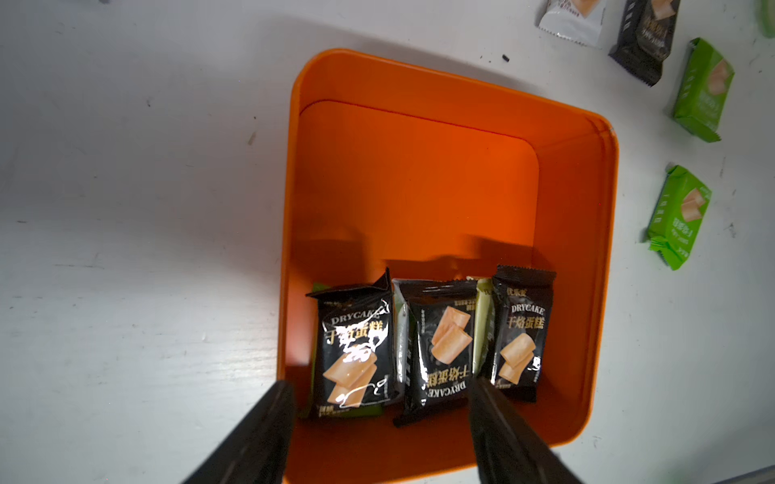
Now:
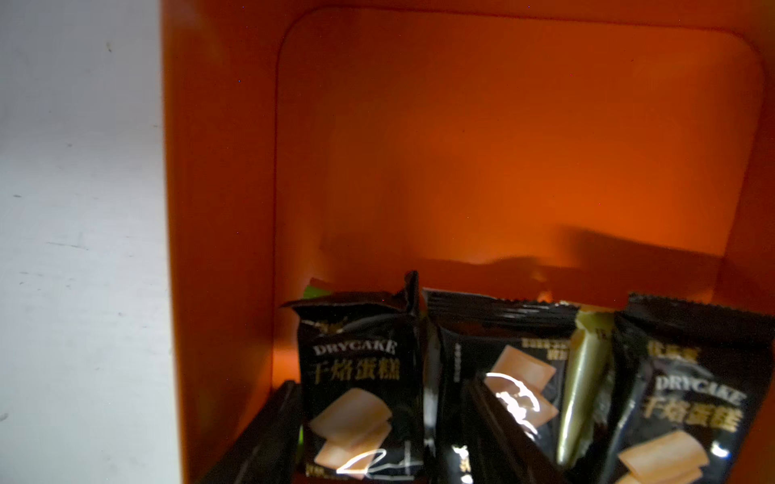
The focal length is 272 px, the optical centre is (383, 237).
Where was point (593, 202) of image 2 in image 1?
[477, 221]
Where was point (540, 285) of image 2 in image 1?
[455, 271]
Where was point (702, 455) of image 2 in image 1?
[533, 344]
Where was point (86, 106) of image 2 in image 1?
[115, 152]
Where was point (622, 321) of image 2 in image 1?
[495, 280]
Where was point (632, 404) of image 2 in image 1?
[503, 322]
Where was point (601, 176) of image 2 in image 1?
[479, 207]
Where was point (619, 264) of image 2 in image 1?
[491, 254]
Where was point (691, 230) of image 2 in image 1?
[519, 234]
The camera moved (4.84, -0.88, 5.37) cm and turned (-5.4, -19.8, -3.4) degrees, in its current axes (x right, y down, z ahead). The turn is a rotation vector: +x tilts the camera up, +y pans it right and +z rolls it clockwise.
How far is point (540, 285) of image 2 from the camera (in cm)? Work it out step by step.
Match in image 1: (455, 271)
Lens distortion: small
Without the rotation = (455, 271) rotated by (5.4, 19.8, 3.4) degrees = (568, 257)
Shift in x = 568 - 540 = 28 px
Pixels from centre = 568 - 383 = 185 px
Depth = (focal length * move right - pixels from centre * move ahead) / shift = (272 * 4.84 - 185 * 5.37) / 28 = (1316.48 - 993.45) / 28 = 323.03 / 28 = 11.5 cm
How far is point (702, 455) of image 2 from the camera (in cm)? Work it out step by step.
Match in image 1: (533, 344)
Lens distortion: small, but non-square pixels can throw off triangulation
Estimated depth ~ 8.8 cm
